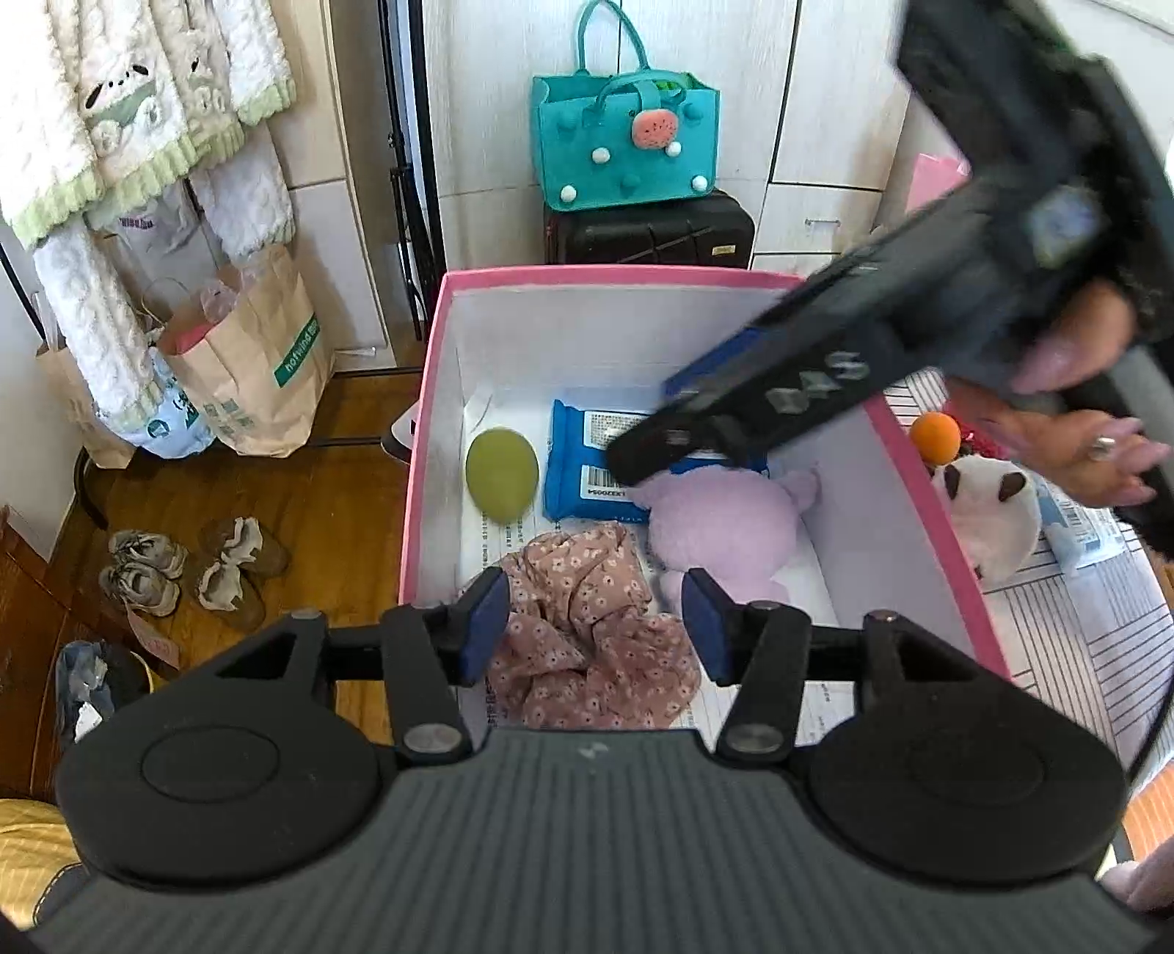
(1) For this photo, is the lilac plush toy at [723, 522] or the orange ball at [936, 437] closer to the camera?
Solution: The lilac plush toy is closest.
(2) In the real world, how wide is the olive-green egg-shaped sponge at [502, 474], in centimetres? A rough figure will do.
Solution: Something like 4 cm.
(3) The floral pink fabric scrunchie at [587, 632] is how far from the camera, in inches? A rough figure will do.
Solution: 9 in from the camera.
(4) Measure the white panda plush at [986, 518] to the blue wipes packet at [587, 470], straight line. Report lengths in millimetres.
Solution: About 237 mm.
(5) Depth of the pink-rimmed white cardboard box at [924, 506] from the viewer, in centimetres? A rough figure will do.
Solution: It's roughly 20 cm from the lens.
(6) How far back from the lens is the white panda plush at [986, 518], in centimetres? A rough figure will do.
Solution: Close to 25 cm.
